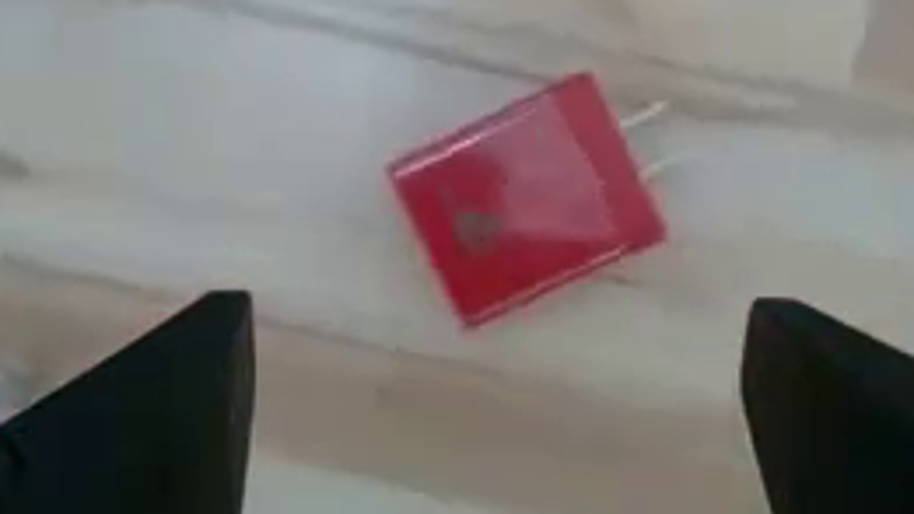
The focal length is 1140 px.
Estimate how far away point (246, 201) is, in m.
0.304
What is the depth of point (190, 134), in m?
0.306
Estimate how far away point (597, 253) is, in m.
0.273
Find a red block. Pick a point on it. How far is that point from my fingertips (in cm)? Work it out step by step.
Where the fingertips would meet: at (509, 342), depth ≈ 10.9 cm
Red block: at (527, 197), depth ≈ 27.6 cm
Forward = object depth − fingertip depth = 27.6 − 10.9 = 16.7 cm
Right of the fingertips ≈ 2.0 cm
Down from the fingertips ≈ -0.7 cm
Distance = √(forward² + right² + down²) = √(16.7² + 2.0² + (-0.7)²) = 16.8 cm
